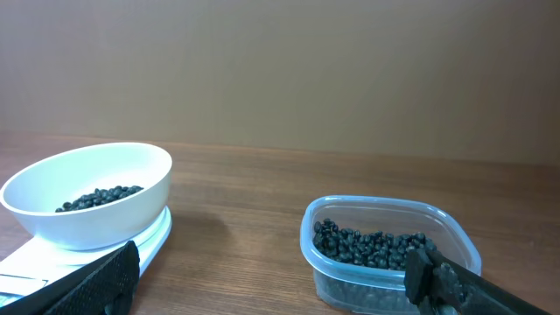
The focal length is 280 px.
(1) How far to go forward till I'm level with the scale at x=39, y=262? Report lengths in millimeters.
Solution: 152 millimetres
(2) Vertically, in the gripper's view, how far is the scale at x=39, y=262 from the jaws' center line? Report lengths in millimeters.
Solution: Down by 156 millimetres
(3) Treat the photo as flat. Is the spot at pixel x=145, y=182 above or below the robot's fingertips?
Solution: Above
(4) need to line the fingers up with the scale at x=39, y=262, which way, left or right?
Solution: Left
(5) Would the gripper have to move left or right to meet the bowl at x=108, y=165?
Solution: Left
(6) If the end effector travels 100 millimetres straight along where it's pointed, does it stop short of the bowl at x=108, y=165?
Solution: Yes
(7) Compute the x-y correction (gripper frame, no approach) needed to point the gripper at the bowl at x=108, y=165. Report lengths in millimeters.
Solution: Left by 238 millimetres and down by 104 millimetres
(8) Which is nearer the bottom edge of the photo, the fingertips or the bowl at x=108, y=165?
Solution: The fingertips
